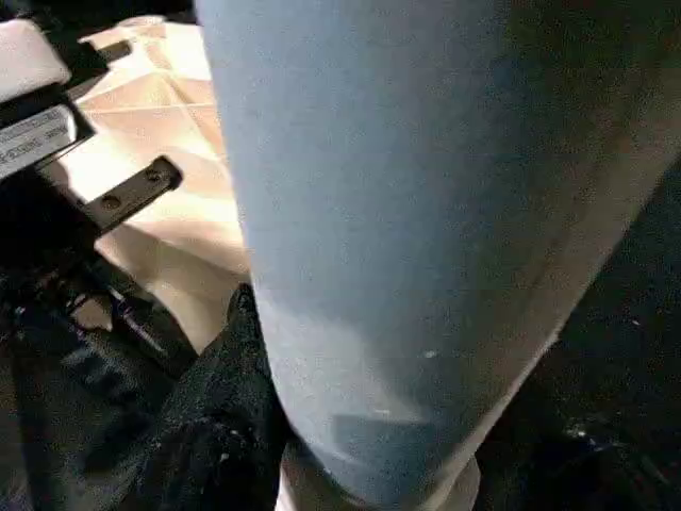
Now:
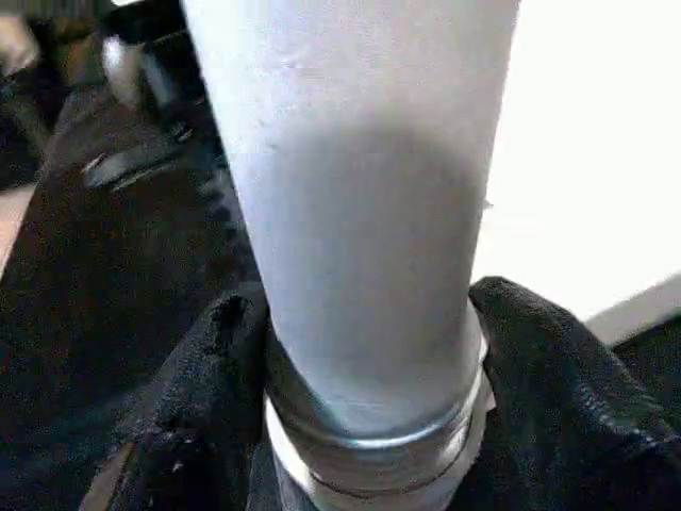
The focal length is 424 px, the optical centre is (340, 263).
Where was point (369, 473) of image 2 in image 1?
out of view
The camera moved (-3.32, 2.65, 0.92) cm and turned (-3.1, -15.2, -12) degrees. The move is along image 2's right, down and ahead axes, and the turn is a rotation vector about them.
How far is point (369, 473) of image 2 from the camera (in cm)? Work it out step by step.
In image 1: out of view, so can't triangulate
Depth by eye ≈ 8.2 cm
